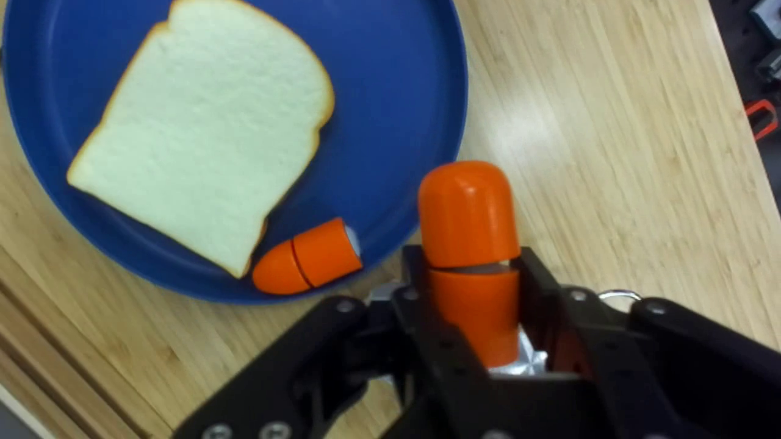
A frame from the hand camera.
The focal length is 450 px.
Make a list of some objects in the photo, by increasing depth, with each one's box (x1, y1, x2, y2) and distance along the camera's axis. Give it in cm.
white bread slice: [67, 0, 334, 277]; 24.1 cm
blue plate: [2, 0, 467, 304]; 25.9 cm

